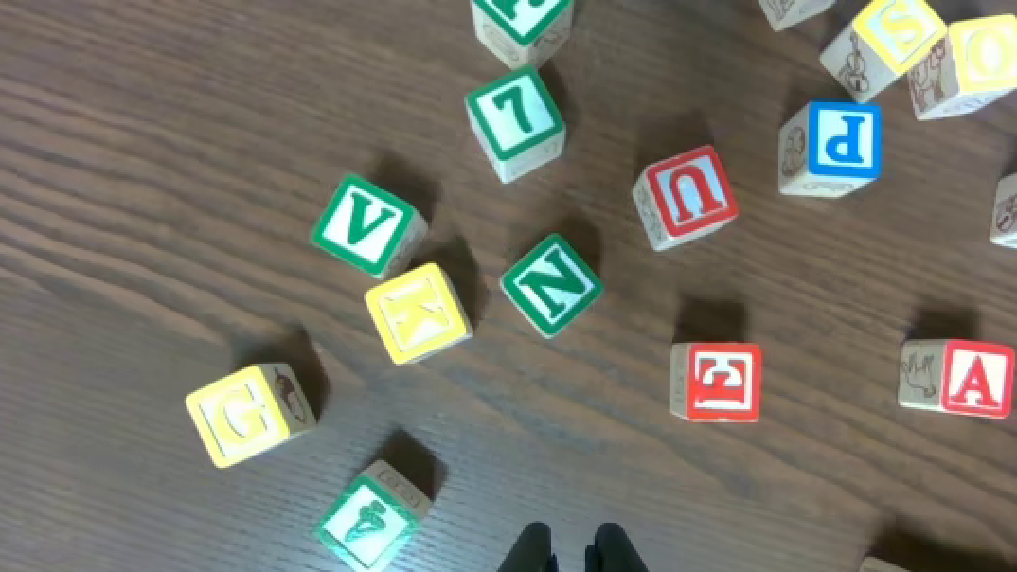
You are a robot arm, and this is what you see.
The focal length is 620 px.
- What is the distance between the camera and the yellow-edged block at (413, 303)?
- approx. 23.1cm
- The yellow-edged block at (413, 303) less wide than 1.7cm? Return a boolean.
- false
